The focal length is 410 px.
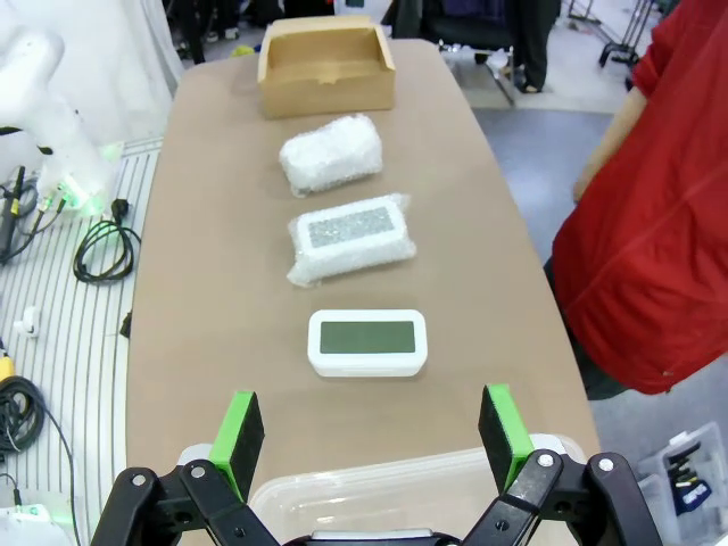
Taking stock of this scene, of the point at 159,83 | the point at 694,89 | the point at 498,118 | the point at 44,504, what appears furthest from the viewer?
the point at 498,118

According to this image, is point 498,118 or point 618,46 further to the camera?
point 618,46

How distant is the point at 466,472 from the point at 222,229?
476 mm

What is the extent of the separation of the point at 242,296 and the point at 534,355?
39.7 centimetres

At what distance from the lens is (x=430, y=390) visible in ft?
1.596

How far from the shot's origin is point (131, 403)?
469 mm

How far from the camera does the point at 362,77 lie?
26.08 inches

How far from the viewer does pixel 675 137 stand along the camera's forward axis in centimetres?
40.4

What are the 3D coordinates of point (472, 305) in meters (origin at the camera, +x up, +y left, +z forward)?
(-0.031, -0.145, 0.543)

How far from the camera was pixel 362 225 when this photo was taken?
536mm

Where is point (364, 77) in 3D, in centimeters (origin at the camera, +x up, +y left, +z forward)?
(35.6, 0.0, 66.3)

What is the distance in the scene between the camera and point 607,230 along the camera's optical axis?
55.0 cm

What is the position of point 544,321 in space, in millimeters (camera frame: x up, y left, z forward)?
(-54, -247, 531)

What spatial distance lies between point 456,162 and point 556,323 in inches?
12.49

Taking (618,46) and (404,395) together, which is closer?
(404,395)

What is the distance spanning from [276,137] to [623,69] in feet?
10.626

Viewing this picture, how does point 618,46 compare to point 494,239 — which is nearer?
point 494,239

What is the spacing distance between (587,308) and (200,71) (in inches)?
37.27

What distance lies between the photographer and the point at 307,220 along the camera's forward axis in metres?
0.542

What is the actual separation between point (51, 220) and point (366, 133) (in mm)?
722

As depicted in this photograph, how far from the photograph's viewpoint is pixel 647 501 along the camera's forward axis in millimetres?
1090

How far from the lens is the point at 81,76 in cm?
141.3

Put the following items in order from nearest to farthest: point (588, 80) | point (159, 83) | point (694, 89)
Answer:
point (694, 89) < point (159, 83) < point (588, 80)
